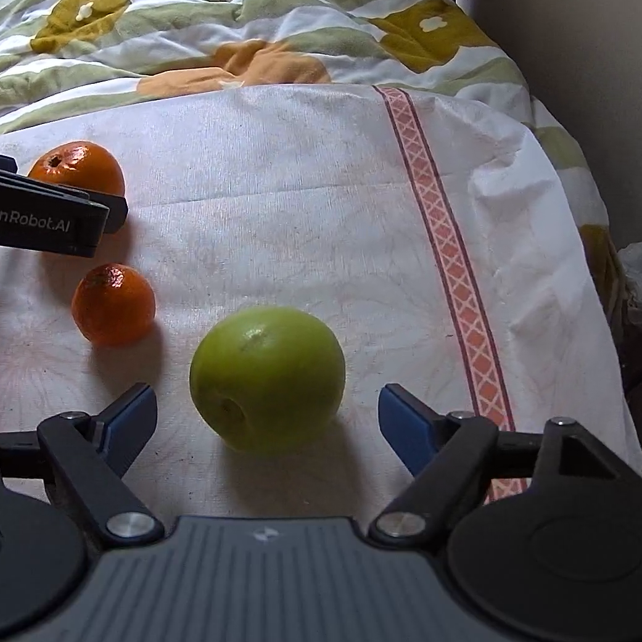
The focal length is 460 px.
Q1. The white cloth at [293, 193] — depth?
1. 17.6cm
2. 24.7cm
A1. 2.

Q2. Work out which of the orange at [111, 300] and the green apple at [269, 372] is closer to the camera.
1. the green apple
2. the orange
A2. 1.

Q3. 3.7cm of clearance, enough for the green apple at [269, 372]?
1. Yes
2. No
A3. 2.

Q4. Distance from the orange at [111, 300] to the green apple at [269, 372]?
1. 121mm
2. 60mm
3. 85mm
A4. 3.

